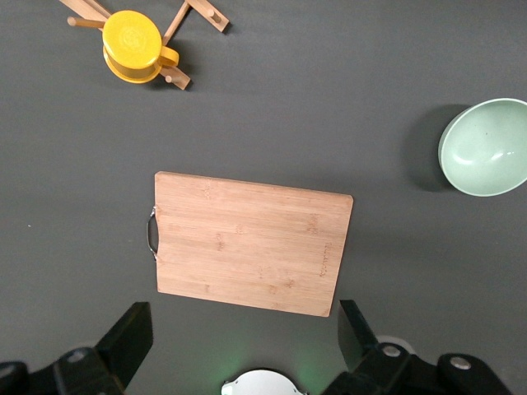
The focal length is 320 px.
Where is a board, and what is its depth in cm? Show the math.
Location: (242, 243)
Opposite edges: (158, 232), (341, 256)
Span in the image = sqrt((341 - 158)^2 + (256 - 232)^2) = 185 px
Actual span ≈ 32.5 cm
Distance = focal length * actual span / span in the image = 320 * 32.5 / 185 = 56.2 cm
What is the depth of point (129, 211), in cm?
57.5
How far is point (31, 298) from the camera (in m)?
0.664
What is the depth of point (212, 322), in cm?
63.9
